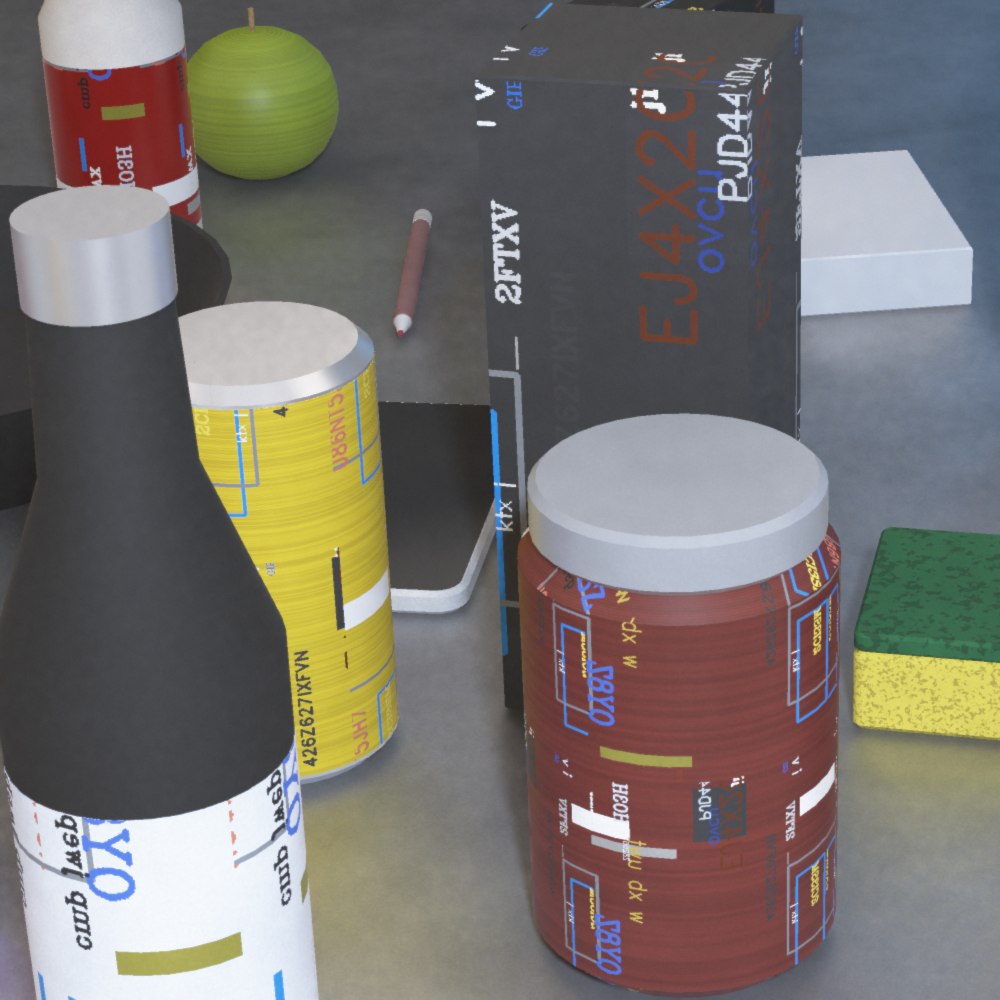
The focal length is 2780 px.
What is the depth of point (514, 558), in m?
0.783
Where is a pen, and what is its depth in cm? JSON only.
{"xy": [412, 271], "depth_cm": 110.1}
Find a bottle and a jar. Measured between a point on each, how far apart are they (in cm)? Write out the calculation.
Bottle: pixel (140, 650), depth: about 53.6 cm
Jar: pixel (681, 702), depth: about 63.5 cm
Offset in the image plane: about 11.2 cm
Depth offset = 63.5 - 53.6 = 9.9 cm
Straight-line distance = sqrt(offset in the image plane^2 + depth offset^2) = sqrt(11.2^2 + 9.9^2) = 14.9 cm
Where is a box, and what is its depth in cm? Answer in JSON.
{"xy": [877, 237], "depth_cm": 106.9}
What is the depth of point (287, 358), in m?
0.735
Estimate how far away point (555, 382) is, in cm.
75.5
